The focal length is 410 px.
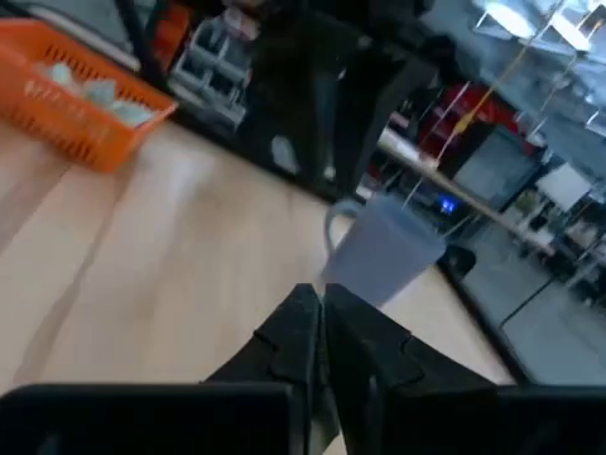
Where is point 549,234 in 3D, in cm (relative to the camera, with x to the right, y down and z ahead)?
(162.5, 4.7, 279.2)

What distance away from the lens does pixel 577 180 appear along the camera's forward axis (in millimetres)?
2578

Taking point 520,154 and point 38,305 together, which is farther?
point 520,154

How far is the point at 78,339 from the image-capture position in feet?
0.695

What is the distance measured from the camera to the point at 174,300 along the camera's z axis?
27.8 centimetres

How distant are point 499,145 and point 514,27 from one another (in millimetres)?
2945

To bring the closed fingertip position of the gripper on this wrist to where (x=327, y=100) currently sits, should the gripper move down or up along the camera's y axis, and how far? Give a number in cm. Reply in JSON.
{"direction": "up", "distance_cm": 7.9}

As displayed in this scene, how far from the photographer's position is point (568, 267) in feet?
16.231

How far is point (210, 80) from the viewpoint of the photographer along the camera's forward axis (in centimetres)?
212.5

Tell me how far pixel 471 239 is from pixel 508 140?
2.898ft

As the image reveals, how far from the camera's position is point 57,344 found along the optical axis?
203 mm

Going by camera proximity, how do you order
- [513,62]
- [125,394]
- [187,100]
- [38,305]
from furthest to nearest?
[513,62]
[187,100]
[38,305]
[125,394]

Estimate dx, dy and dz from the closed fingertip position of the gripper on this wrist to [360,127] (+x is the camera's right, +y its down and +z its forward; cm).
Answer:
(2.7, -7.3, 11.1)

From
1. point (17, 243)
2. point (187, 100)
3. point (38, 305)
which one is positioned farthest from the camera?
point (187, 100)

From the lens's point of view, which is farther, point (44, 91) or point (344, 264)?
point (344, 264)

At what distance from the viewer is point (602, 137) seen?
4570mm

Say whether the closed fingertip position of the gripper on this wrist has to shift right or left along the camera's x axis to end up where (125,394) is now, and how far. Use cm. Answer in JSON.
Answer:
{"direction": "left", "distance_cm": 1.9}

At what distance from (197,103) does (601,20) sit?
16.589ft

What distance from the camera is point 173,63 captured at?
6.917 ft

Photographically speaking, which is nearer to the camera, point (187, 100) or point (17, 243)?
point (17, 243)

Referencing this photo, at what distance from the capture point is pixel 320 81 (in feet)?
0.625

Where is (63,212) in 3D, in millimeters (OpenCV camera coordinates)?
(-171, -10, 279)

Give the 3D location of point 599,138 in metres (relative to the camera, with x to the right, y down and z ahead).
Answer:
(3.186, -0.961, 4.592)

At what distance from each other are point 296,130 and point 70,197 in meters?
0.197

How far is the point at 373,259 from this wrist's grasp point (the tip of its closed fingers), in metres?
0.289

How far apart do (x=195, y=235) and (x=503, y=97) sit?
5347 mm

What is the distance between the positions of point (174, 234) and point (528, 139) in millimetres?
2613
